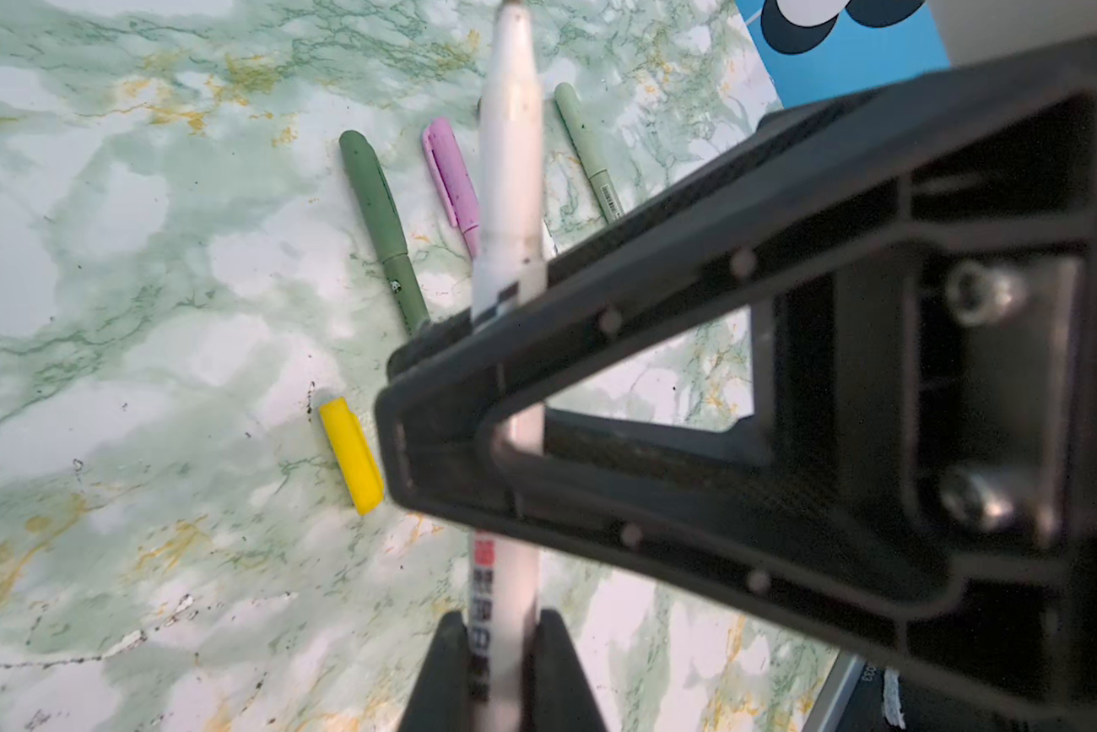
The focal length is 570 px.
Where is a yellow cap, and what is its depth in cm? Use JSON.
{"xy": [346, 436], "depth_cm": 21.7}
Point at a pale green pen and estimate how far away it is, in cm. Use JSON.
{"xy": [588, 148], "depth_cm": 35.5}
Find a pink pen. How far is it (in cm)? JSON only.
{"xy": [447, 169], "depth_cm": 28.4}
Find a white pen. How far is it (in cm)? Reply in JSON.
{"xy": [509, 268], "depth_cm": 7.4}
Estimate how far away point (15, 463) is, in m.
0.17
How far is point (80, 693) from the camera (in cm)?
16.2
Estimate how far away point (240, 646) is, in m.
0.19
